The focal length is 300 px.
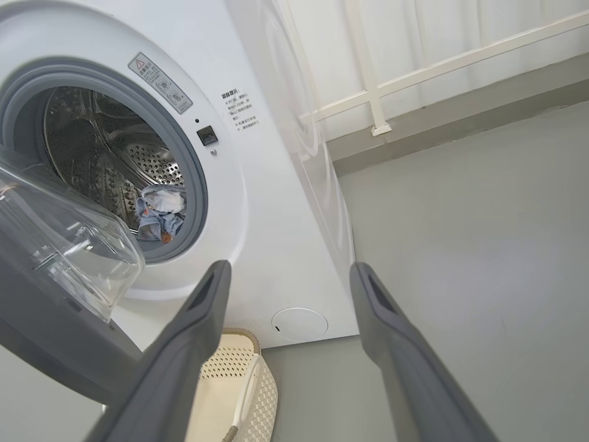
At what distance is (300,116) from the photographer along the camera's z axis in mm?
500

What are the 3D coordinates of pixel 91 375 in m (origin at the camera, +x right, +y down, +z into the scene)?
(-0.148, 0.113, 0.209)

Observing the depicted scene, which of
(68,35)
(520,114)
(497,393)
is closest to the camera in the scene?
(68,35)

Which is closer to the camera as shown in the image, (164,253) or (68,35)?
(68,35)

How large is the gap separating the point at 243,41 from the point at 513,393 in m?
0.549

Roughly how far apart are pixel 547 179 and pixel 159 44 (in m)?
0.824

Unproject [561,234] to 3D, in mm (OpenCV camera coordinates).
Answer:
(498, 25, 565)

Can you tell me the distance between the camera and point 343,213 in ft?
2.312

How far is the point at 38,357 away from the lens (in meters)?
0.190

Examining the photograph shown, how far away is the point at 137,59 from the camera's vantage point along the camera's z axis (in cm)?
32.8

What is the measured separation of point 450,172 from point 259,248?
67.9cm

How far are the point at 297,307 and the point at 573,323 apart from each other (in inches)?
16.06

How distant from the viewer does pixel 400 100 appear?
1106mm

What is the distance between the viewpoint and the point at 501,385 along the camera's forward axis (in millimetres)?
414

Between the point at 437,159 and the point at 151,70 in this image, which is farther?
the point at 437,159

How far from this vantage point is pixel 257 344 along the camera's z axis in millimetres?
475

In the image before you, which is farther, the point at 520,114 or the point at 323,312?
the point at 520,114

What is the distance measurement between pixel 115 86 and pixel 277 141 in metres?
0.207

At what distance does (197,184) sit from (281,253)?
155 mm

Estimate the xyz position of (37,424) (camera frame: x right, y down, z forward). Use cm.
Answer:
(-64.9, 51.5, 69.6)

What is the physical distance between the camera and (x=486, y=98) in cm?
100.1

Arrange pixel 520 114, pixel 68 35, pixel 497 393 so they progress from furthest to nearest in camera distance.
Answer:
pixel 520 114 → pixel 497 393 → pixel 68 35

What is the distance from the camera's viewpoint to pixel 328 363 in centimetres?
54.1
